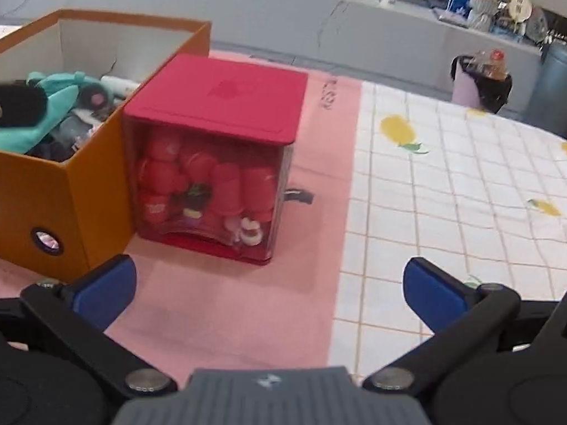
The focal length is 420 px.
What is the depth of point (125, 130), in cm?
27.7
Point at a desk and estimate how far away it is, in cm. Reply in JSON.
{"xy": [472, 186], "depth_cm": 44.2}
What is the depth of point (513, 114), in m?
1.651
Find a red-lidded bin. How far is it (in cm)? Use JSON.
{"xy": [222, 101], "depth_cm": 28.8}
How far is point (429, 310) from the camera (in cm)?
11.1
